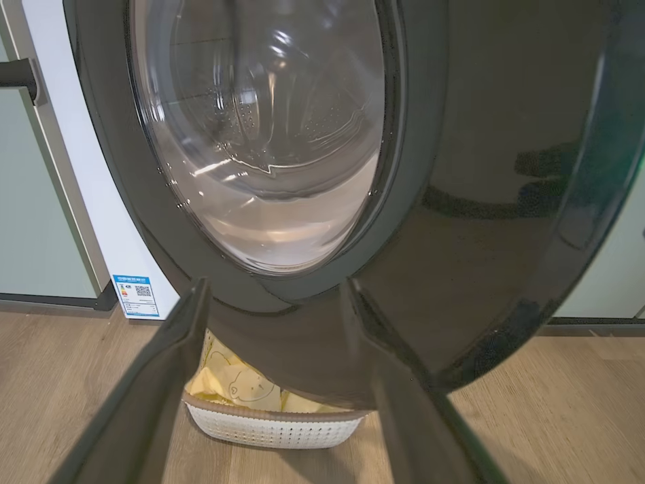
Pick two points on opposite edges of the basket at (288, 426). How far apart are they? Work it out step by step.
True size ≈ 22.2 cm
Opposite edges: (191, 416), (352, 433)
Apparent size = √((352 - 191)² + (433 - 416)²) = 162 px
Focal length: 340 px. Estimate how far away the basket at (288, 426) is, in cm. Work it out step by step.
Distance = focal length · true size / apparent size = 340 · 22.2 / 162 = 46.6 cm
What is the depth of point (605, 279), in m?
0.581
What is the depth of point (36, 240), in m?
0.565
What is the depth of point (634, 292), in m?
0.604
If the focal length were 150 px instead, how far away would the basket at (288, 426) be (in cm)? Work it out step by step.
Distance = focal length · true size / apparent size = 150 · 22.2 / 162 = 20.6 cm
